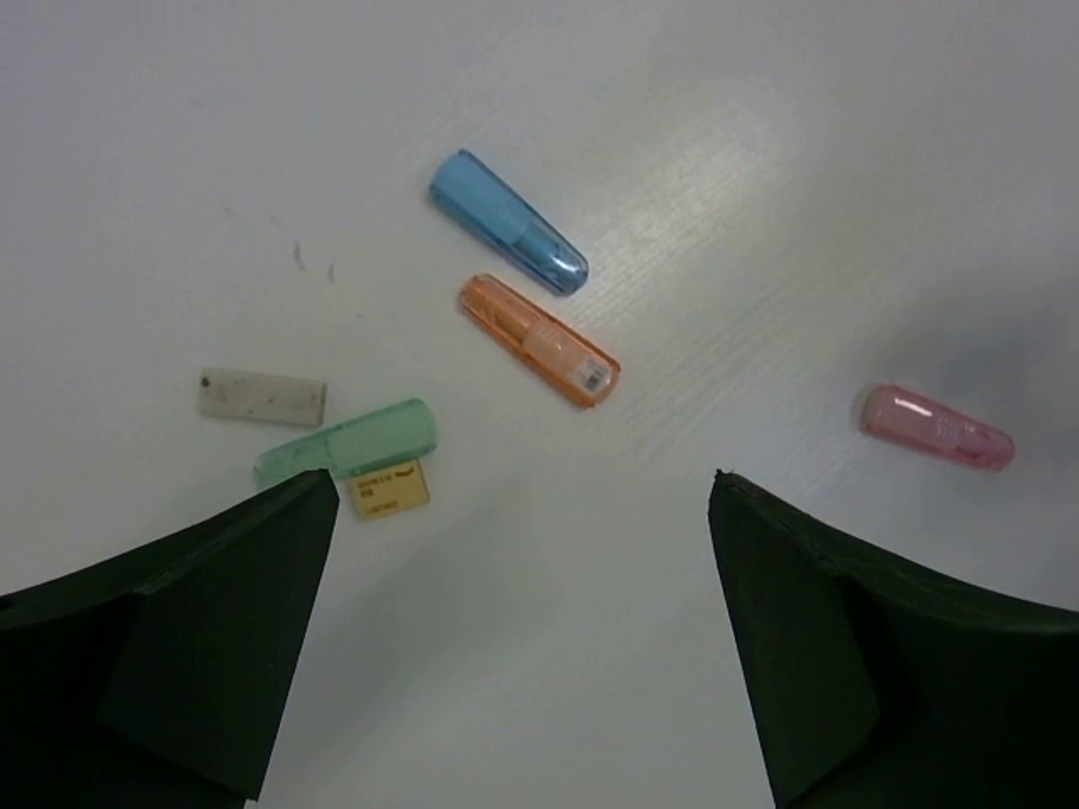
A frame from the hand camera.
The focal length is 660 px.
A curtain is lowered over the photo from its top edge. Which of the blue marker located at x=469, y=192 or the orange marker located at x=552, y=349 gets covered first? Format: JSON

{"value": "the blue marker"}

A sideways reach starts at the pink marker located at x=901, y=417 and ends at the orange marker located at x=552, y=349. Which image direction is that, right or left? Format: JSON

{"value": "left"}

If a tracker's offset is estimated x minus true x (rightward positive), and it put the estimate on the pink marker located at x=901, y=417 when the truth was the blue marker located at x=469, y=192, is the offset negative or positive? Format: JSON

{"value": "positive"}

